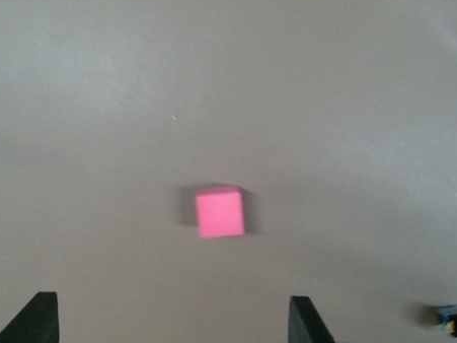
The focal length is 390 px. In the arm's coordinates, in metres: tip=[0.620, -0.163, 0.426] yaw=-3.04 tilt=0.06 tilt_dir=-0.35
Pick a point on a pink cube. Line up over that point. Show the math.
Pink cube: at (221, 213)
Going straight down, the gripper lands at: (206, 197)
Offset right in the image ≈ 0.020 m
Offset up in the image ≈ -0.023 m
Image right, in the arm's axes = (cos(yaw), sin(yaw)) = (cos(-3.04), sin(-3.04)) = (-0.995, -0.101)
Image up, in the arm's axes = (-sin(yaw), cos(yaw)) = (0.101, -0.995)
Move = offset right × image right + offset up × image up = 0.020 × (-0.995, -0.101) + (-0.023) × (0.101, -0.995) = (-0.022, 0.021) m
New position = tip + move = (0.620, -0.163) + (-0.022, 0.021) = (0.598, -0.142) m
Length of the move = √((-0.022)² + 0.021²) = 0.030 m
Lined up to begin with (within 0.02 m)? 0.030 ≥ 0.02, so no
